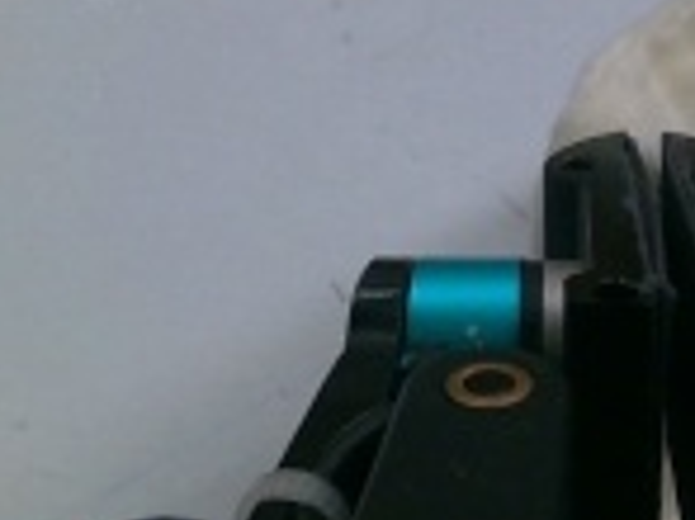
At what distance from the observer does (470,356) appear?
75 millimetres

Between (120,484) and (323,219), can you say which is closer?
(120,484)

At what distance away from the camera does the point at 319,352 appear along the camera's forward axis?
199 mm

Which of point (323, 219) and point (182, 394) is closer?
point (182, 394)

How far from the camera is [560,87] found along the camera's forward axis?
240mm

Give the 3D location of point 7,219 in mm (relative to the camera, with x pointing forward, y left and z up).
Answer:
(215, 64, 8)

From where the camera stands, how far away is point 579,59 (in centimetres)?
24.6

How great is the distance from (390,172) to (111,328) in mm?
64

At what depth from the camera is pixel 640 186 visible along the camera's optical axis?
0.323 ft

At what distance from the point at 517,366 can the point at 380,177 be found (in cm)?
15.1

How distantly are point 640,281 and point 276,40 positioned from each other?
0.581 feet

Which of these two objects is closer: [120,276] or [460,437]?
[460,437]

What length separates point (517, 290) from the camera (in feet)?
0.281

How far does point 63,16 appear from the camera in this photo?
0.247m

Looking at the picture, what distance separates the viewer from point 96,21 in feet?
0.809

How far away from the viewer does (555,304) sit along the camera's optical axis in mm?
84

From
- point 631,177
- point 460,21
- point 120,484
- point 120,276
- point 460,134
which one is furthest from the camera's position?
point 460,21

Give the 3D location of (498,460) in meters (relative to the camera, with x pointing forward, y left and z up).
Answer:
(0.065, -0.010, -0.013)

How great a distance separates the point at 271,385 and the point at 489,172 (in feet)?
0.221

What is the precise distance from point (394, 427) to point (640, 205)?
38 mm

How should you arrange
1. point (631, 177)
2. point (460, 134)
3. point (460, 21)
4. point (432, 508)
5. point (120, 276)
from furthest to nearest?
1. point (460, 21)
2. point (460, 134)
3. point (120, 276)
4. point (631, 177)
5. point (432, 508)

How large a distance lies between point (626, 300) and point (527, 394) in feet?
0.050

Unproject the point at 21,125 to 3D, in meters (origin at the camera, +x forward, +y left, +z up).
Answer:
(0.228, 0.066, 0.029)
